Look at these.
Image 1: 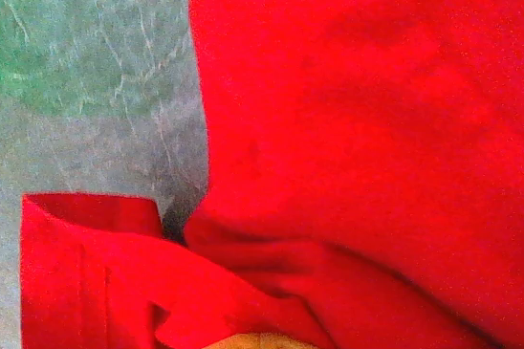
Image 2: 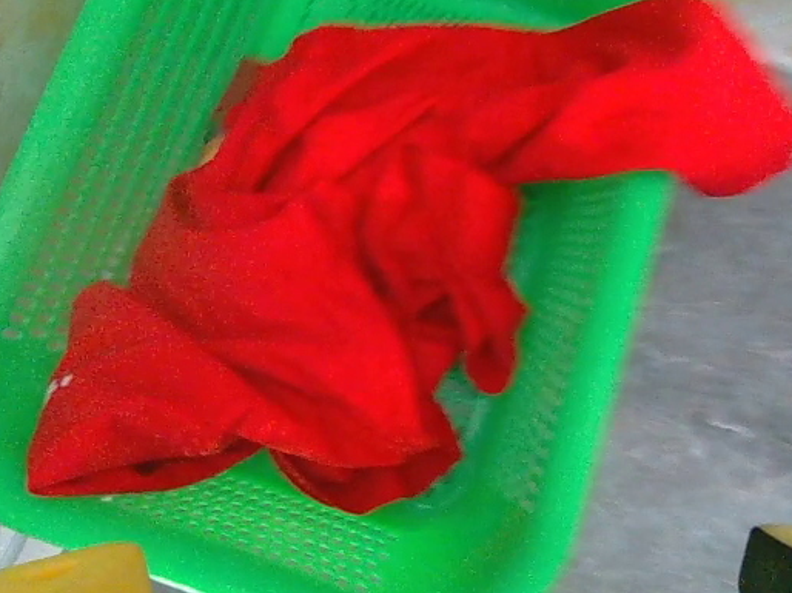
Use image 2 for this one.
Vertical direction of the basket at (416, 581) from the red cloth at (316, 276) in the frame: down
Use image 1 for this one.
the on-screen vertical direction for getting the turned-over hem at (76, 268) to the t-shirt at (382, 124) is up
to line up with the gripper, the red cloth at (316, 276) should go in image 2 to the right.
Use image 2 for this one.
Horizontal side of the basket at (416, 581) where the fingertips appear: right
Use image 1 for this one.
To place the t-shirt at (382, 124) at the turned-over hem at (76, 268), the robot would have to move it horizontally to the left in the image.
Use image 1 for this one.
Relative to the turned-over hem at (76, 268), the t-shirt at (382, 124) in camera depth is closer.
